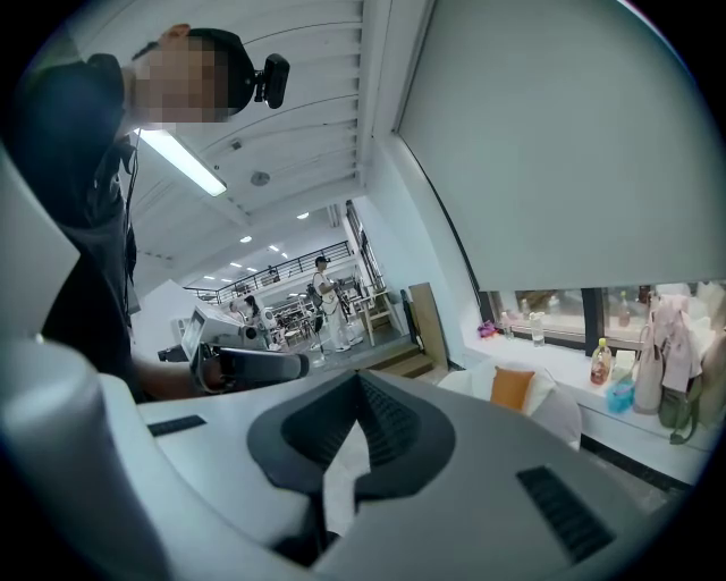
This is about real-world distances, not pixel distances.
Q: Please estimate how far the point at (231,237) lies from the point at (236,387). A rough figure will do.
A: 3.2 m
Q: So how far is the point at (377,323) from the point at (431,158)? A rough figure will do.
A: 2.8 m
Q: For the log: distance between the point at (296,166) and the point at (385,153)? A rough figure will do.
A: 1.2 m
